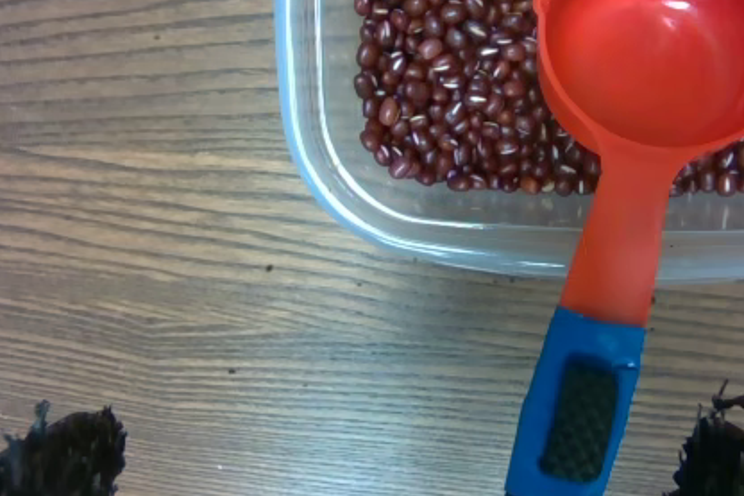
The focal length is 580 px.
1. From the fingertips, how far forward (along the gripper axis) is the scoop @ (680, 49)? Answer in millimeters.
approx. 93 millimeters
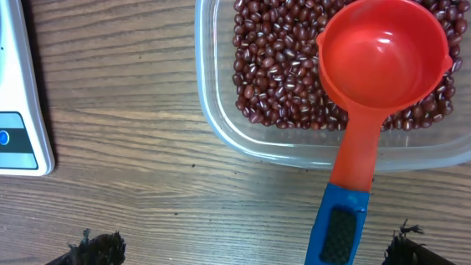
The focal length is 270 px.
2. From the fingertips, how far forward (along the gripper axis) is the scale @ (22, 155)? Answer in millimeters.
approx. 152 millimeters
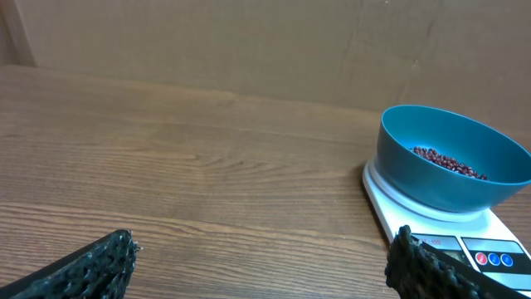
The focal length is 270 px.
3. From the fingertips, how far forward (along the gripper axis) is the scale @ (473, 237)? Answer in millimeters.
approx. 157 millimeters
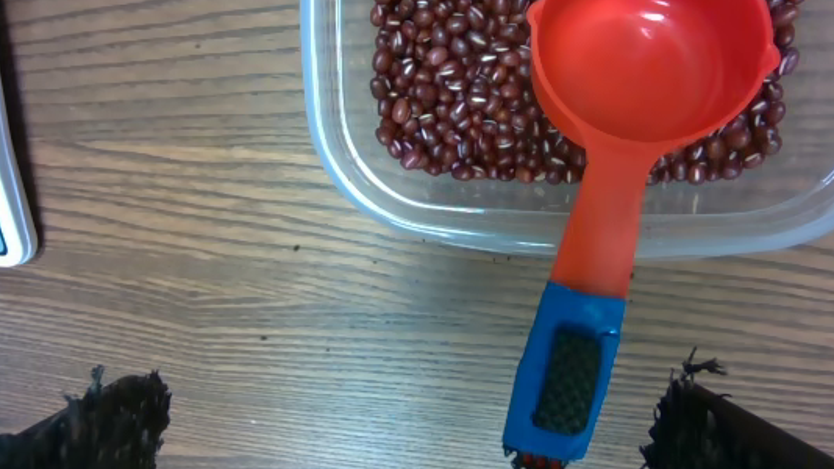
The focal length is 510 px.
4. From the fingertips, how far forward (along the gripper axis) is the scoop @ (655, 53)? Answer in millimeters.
approx. 93 millimeters
